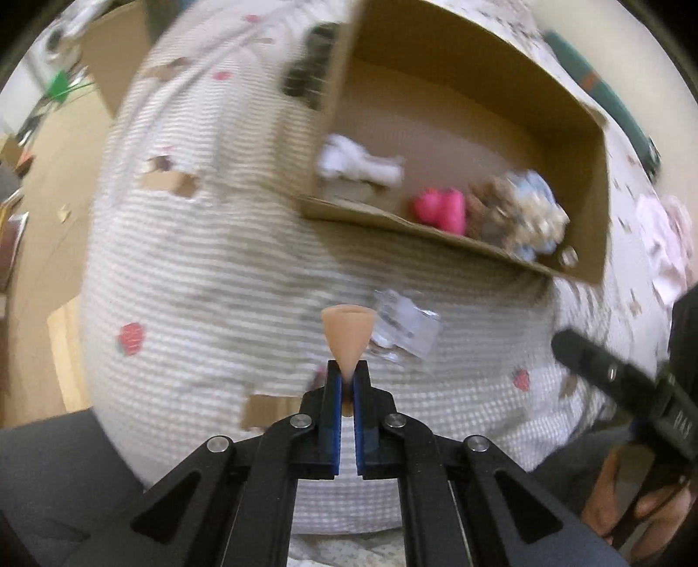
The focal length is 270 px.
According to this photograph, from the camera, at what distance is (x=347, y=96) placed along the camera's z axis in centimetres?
19.7

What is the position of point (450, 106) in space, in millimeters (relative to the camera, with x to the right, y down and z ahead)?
(109, -198, 212)

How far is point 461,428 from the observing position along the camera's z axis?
0.610ft

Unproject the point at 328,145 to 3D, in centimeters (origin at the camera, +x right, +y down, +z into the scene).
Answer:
(-1.3, -11.2, 17.6)

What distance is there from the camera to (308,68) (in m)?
0.199

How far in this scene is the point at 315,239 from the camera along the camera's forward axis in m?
0.186

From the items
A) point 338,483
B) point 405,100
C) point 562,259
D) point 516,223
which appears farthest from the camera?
point 562,259

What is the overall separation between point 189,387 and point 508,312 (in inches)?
10.48

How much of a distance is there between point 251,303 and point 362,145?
161 mm

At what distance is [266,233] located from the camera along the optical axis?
6.87 inches

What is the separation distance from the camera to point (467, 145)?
0.222 m

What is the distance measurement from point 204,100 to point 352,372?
0.297 m

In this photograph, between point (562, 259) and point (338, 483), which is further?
point (562, 259)

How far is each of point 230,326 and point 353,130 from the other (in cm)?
19.0

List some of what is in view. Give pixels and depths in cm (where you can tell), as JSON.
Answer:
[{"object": "white cloth", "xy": [358, 163], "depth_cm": 18.9}, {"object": "open cardboard box", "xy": [580, 144]}, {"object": "checked bedspread", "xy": [209, 305], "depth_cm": 16.7}, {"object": "clear plastic wrapper", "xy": [403, 329]}, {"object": "pink soft toy", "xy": [441, 209], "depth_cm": 19.8}, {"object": "floor", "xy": [47, 183]}]

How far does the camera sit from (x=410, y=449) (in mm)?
65

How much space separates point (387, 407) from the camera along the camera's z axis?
3.42 inches

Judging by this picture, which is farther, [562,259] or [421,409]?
[562,259]
